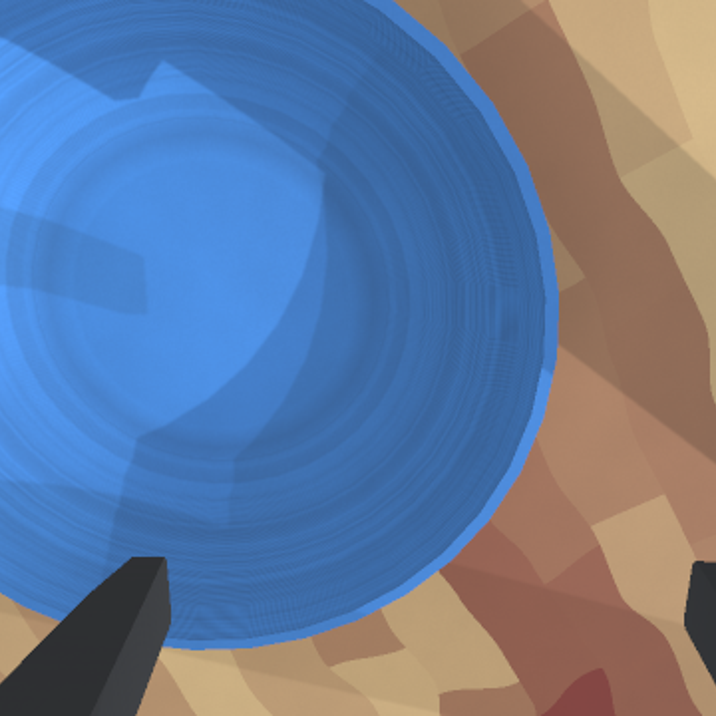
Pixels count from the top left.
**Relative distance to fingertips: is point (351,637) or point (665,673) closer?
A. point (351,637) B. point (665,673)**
A. point (351,637)

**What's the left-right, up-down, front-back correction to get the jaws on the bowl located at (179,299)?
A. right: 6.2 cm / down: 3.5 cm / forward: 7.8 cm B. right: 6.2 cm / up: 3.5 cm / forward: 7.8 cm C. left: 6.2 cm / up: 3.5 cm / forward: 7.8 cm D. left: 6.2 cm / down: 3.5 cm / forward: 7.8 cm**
C. left: 6.2 cm / up: 3.5 cm / forward: 7.8 cm

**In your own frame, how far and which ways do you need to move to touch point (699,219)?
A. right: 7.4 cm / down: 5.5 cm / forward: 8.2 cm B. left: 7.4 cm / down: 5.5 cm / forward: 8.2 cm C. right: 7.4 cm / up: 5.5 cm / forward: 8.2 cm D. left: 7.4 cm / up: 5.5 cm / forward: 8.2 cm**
C. right: 7.4 cm / up: 5.5 cm / forward: 8.2 cm

